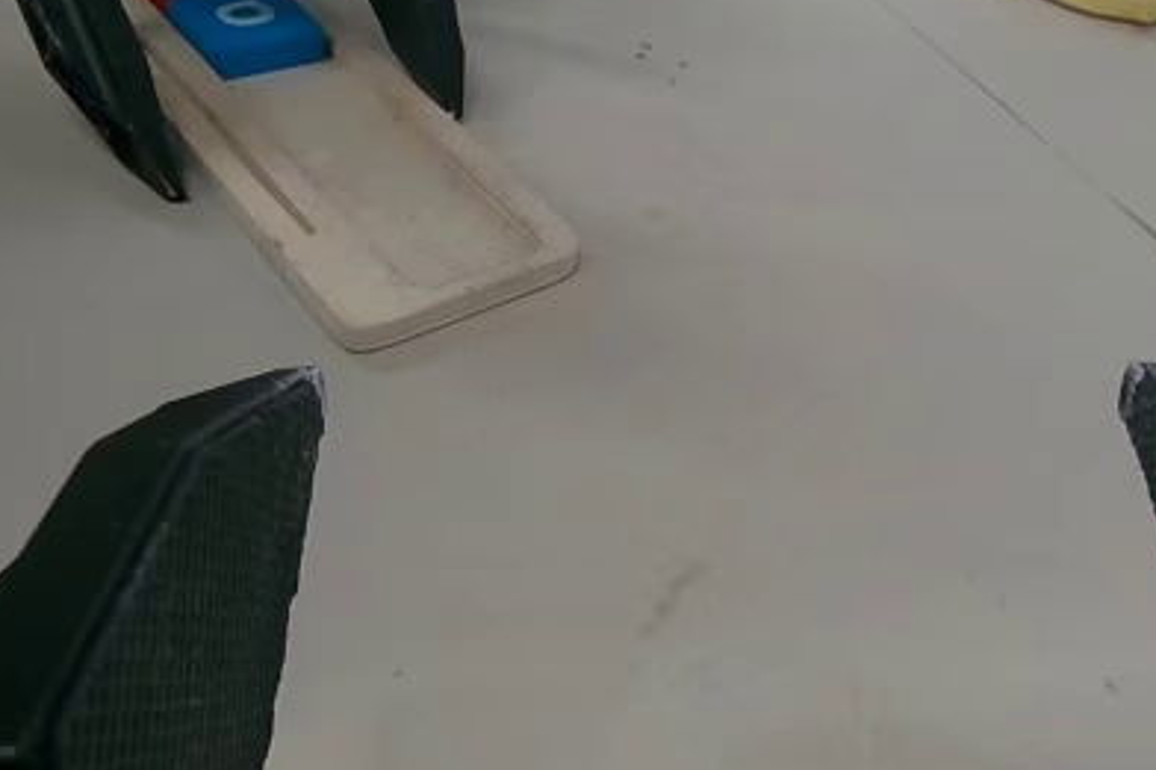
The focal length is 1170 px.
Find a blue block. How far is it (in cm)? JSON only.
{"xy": [252, 28], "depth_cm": 29.8}
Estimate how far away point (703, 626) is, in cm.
20.0
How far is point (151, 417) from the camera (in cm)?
8.2
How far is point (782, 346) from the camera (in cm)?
26.0
